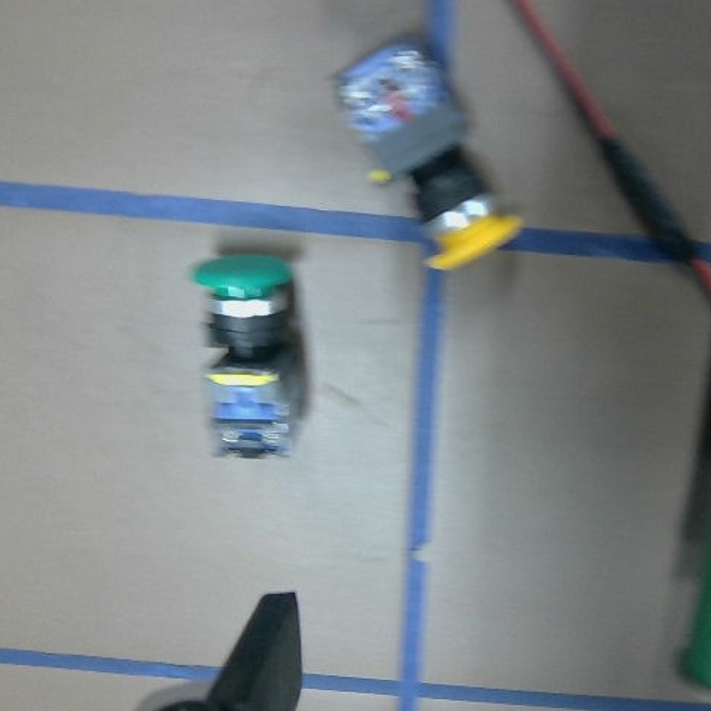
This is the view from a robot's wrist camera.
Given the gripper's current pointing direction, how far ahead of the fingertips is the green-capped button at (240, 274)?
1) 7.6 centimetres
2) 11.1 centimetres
2)
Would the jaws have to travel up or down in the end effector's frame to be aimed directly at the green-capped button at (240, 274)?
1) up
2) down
1)
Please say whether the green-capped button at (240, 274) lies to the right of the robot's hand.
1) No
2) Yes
1)
